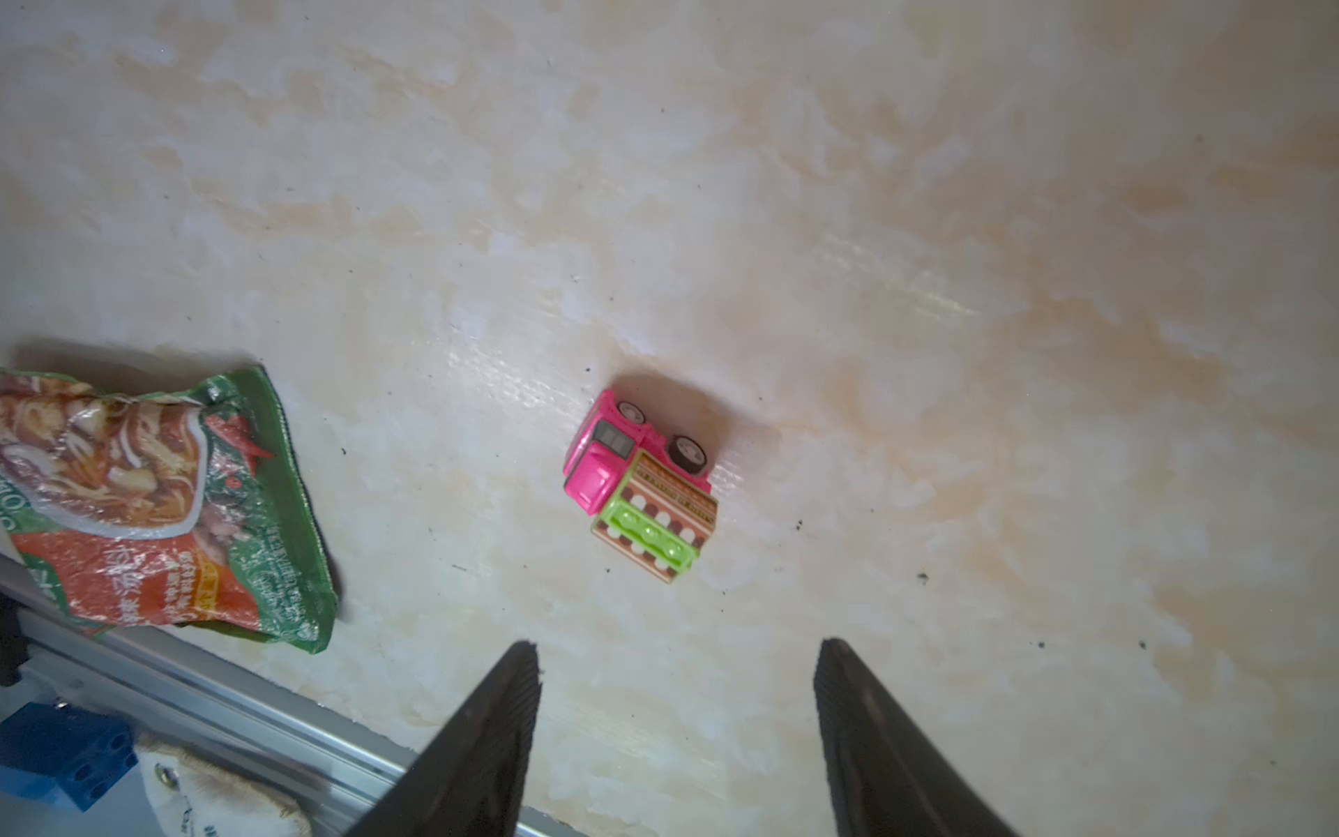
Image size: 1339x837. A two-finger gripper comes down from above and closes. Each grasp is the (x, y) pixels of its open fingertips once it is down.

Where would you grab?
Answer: [[568, 394], [711, 543]]

